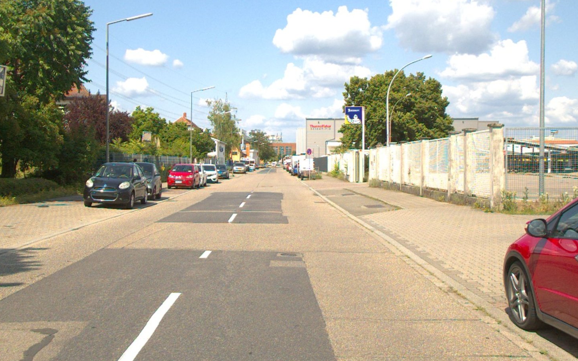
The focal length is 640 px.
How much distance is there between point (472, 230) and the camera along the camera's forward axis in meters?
13.7

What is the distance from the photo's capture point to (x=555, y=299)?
5574 mm

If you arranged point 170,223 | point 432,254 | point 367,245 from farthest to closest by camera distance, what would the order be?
point 170,223 → point 367,245 → point 432,254

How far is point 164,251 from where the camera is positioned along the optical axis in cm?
1105

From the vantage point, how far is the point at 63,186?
29.0 metres

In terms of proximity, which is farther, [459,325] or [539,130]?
[539,130]

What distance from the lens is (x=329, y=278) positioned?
867cm

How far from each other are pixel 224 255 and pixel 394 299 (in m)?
4.03

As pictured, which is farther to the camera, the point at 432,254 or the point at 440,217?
the point at 440,217

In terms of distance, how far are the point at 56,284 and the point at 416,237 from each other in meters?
7.40

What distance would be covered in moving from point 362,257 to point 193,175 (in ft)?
95.8

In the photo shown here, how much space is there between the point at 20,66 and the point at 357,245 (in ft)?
68.1

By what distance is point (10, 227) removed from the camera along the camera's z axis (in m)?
14.9

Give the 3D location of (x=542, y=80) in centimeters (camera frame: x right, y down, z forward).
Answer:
(728, -274, 1858)

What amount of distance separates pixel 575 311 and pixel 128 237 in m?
9.47

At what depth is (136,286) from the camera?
313 inches

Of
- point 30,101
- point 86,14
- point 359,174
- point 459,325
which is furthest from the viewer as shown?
point 359,174

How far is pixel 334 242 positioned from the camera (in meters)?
12.4

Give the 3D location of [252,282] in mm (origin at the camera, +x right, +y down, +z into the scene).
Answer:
(-463, 1252, 8261)

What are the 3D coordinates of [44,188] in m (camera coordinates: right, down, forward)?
(-10.18, 0.32, 26.47)

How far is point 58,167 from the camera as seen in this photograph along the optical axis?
112 ft

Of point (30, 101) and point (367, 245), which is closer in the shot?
point (367, 245)

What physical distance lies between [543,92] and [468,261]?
1040cm
